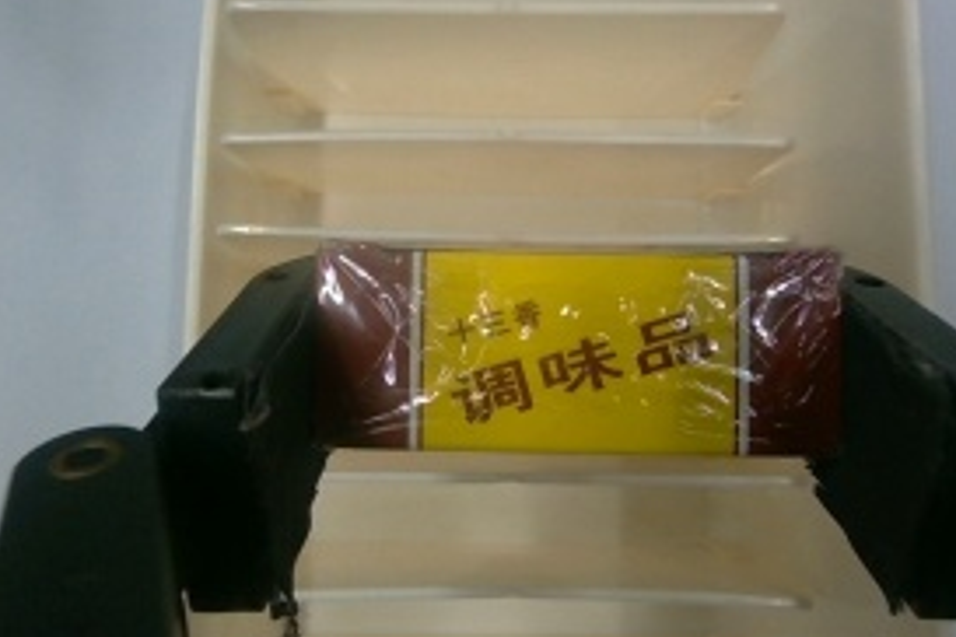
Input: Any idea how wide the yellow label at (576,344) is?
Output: 0.018 m
